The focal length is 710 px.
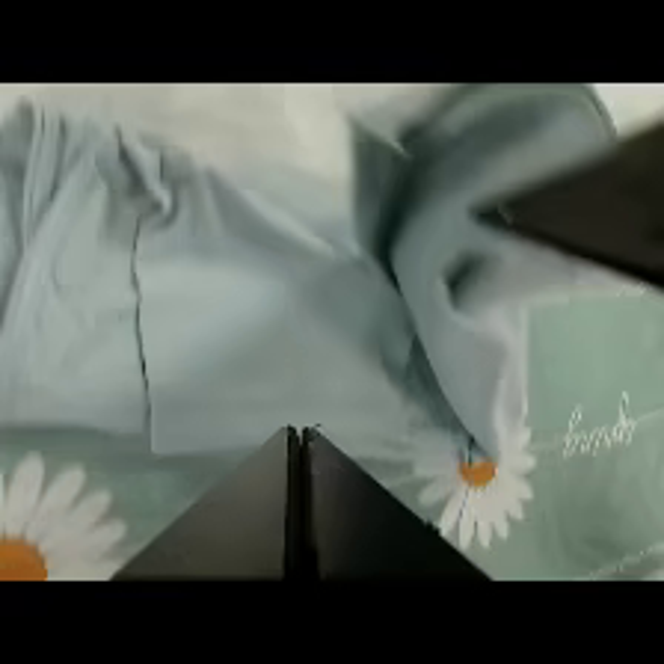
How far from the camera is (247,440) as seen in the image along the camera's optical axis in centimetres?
41.0

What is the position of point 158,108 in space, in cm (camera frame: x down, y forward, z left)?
(-13.3, 40.0, 8.5)

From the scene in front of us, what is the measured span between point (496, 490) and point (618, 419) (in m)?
0.160

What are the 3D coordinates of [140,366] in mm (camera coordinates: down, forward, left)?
(12, 380, 90)

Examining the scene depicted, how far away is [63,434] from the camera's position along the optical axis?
0.353 m

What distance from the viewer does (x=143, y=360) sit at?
382 mm

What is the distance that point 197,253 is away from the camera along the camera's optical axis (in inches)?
16.04

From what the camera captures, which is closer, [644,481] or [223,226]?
[223,226]

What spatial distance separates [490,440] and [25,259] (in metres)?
0.338

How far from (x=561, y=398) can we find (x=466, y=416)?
10.8cm

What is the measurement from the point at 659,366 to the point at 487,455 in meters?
0.239

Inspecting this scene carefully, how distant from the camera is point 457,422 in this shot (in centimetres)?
50.3

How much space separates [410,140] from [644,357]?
31.0 cm

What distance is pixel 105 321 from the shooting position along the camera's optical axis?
0.373m

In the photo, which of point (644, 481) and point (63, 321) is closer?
point (63, 321)

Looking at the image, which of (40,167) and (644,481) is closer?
(40,167)

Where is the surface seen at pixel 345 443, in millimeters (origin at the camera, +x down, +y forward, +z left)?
(63, 447, -23)

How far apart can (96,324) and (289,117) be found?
0.182 metres

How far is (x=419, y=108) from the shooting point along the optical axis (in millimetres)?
504

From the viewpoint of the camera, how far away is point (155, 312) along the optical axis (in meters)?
0.389

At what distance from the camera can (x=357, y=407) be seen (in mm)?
456
